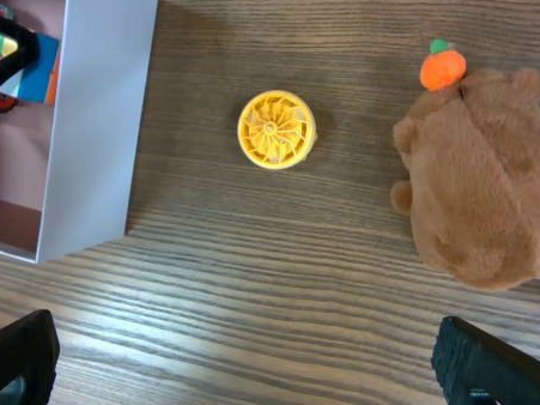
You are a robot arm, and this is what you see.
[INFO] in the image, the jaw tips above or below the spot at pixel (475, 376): above
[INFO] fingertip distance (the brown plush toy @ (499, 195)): 5 inches
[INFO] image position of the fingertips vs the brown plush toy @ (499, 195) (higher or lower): lower
